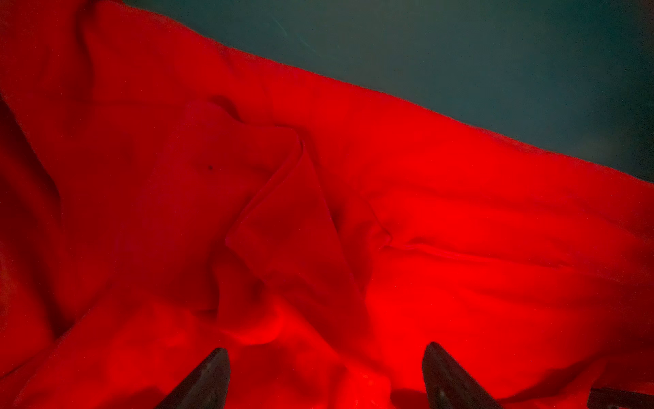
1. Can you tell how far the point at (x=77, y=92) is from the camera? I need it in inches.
4.4 in
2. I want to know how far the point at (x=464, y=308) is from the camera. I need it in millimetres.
175 mm
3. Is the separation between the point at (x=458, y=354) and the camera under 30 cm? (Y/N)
Y
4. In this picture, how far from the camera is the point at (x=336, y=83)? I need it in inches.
6.0 in
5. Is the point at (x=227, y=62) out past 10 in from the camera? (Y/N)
N
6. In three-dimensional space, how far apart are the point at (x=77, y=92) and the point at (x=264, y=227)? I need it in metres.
0.110 m
